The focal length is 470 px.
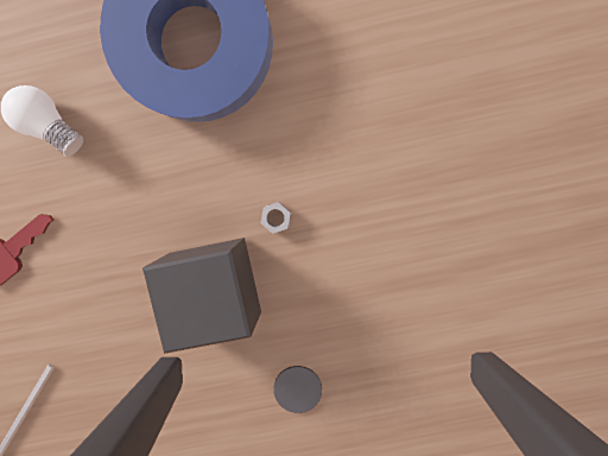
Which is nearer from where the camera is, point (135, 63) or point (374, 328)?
point (135, 63)

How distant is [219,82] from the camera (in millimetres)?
202

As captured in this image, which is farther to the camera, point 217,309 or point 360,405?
point 360,405

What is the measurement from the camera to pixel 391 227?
8.88 inches

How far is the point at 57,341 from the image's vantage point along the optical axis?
239 millimetres

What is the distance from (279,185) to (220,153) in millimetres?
32

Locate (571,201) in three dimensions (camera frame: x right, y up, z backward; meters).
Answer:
(0.125, 0.012, -0.221)

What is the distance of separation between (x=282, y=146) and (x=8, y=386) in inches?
7.31

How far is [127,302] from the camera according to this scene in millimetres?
235

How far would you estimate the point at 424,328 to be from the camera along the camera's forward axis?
23.1cm

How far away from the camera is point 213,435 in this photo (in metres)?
0.24

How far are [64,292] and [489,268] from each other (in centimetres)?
20.8

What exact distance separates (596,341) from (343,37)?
7.38 inches

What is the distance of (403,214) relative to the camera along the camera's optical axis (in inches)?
8.84

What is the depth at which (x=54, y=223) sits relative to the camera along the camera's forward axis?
23.2cm

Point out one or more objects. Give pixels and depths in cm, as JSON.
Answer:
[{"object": "coin", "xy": [297, 388], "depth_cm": 23.5}, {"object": "bulb", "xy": [39, 119], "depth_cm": 20.8}, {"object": "nut", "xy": [268, 223], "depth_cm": 22.2}, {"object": "block", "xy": [203, 296], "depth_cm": 19.4}, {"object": "key", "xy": [18, 245], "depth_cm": 23.0}]

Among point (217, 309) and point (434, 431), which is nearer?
point (217, 309)

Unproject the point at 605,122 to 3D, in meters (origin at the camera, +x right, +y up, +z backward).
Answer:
(0.137, 0.048, -0.216)
